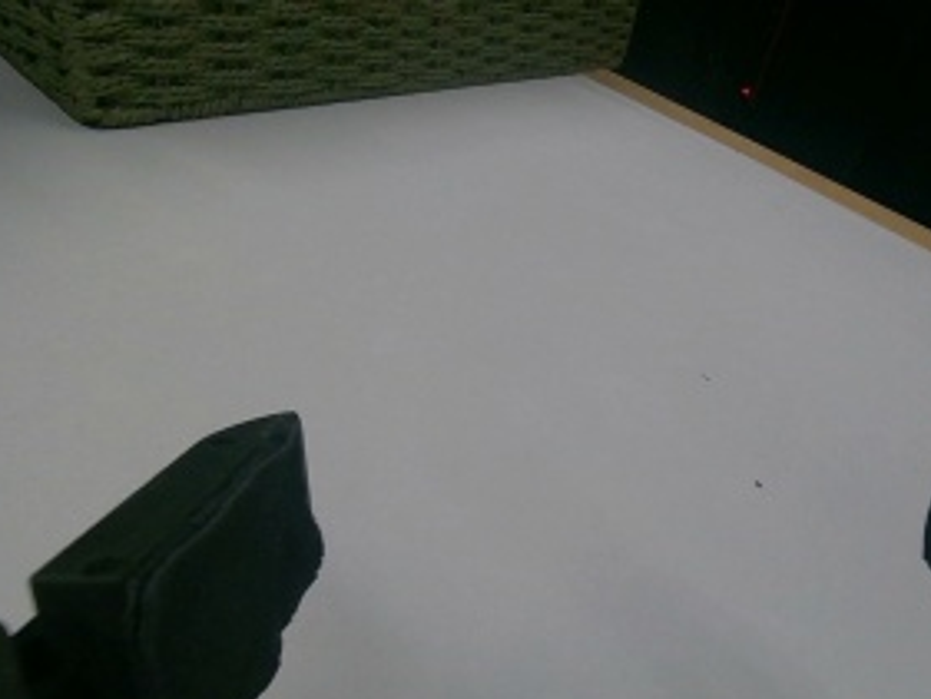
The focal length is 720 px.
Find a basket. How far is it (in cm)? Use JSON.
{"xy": [137, 61], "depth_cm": 28.9}
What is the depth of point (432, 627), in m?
0.160
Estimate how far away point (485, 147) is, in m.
0.366
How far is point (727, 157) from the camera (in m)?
0.444
